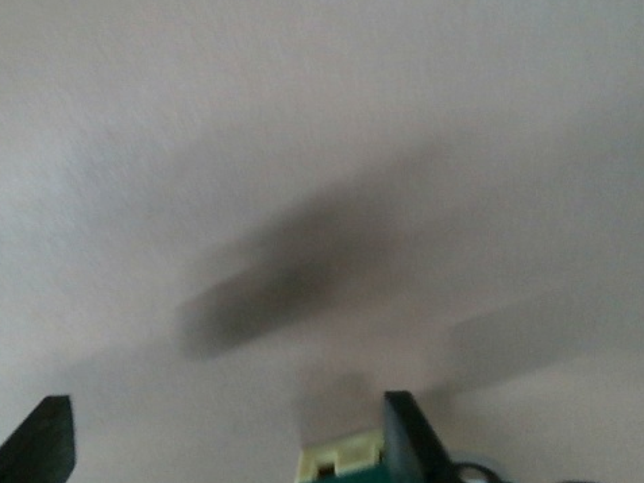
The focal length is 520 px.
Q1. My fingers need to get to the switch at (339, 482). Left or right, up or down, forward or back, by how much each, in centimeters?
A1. 3.4 cm right, 2.3 cm down, 0.8 cm back

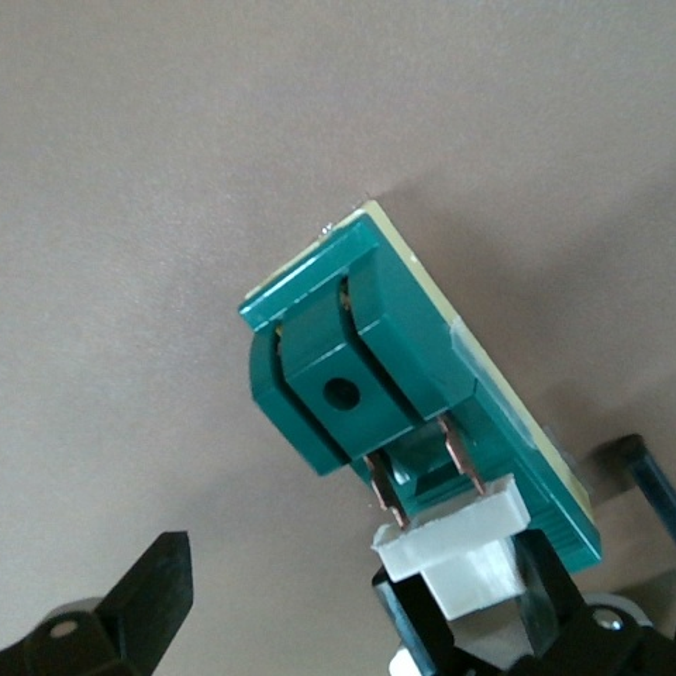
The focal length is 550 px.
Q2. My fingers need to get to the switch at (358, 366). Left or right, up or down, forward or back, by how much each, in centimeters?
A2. 0.4 cm right, 5.9 cm up, 4.2 cm back

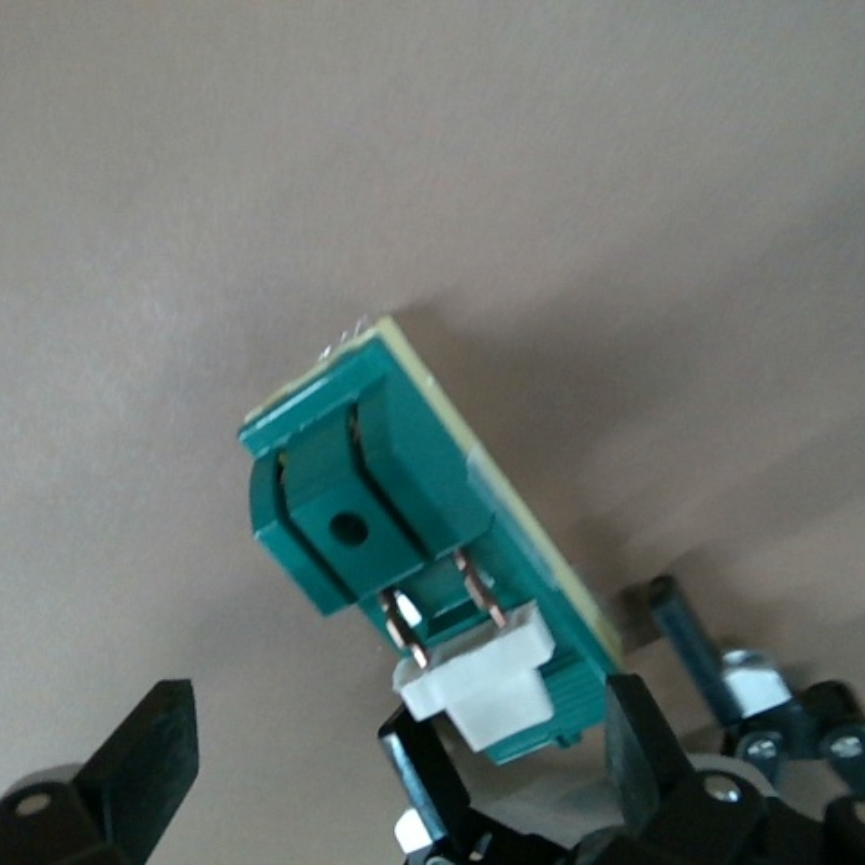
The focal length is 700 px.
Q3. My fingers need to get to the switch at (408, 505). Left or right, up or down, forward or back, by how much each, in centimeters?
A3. 0.2 cm right, 4.7 cm up, 1.3 cm back

